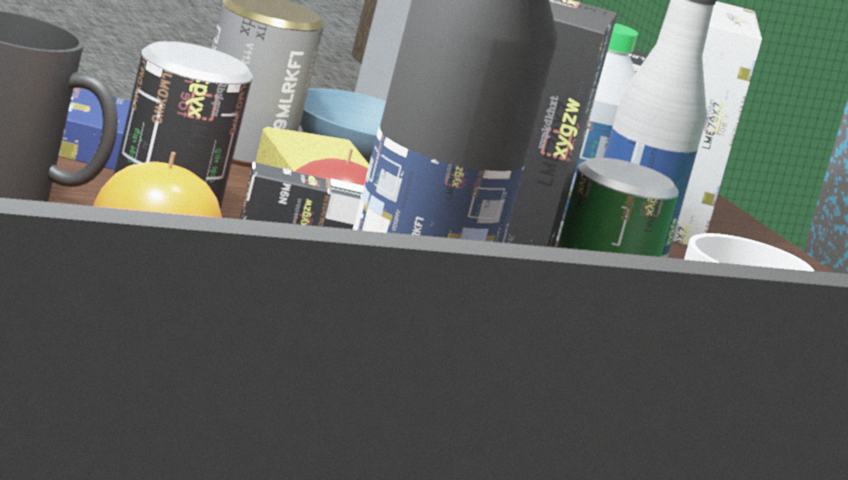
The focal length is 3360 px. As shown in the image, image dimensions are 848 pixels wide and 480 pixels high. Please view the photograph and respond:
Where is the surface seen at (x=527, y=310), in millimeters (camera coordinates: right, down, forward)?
(48, 33, 1558)

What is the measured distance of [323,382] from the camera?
152.2cm

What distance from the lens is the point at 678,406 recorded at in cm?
161.8

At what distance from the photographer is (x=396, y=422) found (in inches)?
60.93

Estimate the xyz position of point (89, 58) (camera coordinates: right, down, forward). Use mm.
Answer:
(-527, -286, 5295)

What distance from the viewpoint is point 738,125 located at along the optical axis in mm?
4698

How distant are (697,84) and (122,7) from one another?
3494 millimetres

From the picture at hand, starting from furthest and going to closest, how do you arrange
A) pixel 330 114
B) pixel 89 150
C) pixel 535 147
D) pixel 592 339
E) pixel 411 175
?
pixel 330 114, pixel 89 150, pixel 535 147, pixel 411 175, pixel 592 339

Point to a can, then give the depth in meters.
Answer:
[186,111], 2.170 meters

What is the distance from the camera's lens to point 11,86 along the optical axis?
6.941 feet

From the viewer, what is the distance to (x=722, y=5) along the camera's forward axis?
2.51m

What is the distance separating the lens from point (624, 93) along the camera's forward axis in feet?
7.44

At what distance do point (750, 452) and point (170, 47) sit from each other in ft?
2.25

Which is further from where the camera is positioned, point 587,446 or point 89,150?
point 89,150

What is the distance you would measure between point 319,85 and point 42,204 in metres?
4.06

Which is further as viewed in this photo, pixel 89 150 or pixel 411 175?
pixel 89 150

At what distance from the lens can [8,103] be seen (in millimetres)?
2119

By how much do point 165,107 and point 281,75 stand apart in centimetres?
21.0
